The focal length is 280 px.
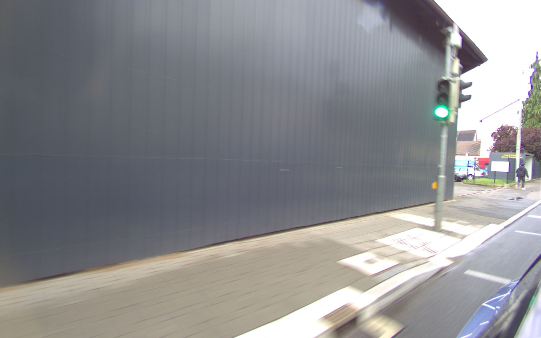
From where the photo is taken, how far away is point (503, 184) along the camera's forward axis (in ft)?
67.5

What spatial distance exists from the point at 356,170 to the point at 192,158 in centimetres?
416

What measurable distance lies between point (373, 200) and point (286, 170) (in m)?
3.27

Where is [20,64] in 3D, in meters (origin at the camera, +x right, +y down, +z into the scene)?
(-2.34, -0.93, 2.66)

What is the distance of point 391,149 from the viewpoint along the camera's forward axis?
304 inches

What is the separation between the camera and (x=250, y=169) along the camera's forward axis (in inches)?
180

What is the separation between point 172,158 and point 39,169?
1374mm

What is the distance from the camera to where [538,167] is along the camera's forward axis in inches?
1152

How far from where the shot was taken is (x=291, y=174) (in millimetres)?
5221

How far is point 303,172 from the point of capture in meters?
5.42

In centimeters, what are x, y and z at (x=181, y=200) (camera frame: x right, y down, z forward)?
(-116, 45, 379)

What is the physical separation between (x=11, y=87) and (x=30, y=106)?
203mm

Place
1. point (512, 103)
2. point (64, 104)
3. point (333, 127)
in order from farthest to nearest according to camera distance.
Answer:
point (512, 103), point (333, 127), point (64, 104)

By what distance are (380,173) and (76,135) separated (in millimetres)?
6675

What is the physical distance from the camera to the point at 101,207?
320cm

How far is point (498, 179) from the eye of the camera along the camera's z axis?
22.9 meters

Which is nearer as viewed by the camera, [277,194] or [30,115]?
[30,115]

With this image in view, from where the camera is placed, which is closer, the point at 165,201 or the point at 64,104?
the point at 64,104

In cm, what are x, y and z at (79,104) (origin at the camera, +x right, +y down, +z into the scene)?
(-203, -63, 302)

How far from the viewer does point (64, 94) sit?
2.91 m

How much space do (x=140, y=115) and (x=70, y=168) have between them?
919 mm

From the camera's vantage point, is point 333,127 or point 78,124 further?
point 333,127

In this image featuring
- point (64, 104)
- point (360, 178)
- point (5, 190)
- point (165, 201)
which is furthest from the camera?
point (360, 178)
